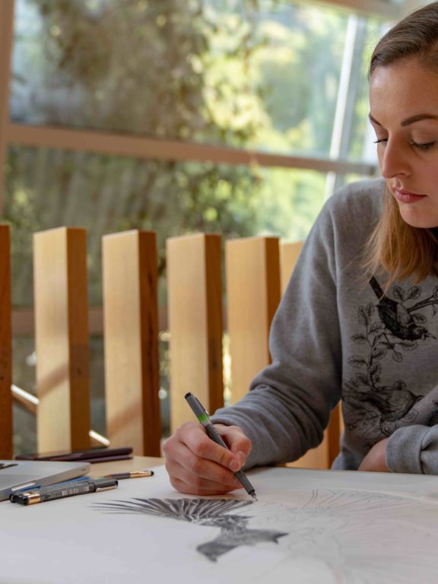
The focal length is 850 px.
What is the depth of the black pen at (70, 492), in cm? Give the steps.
Edges: (10, 501), (118, 481)
Physical size across the line of sight ≈ 13.8 cm
Size in the image = √((118 - 10)² + (501 - 481)²) = 110 px
Distance from the camera = focal length · physical size / size in the image = 850 · 13.8 / 110 = 106.6 cm
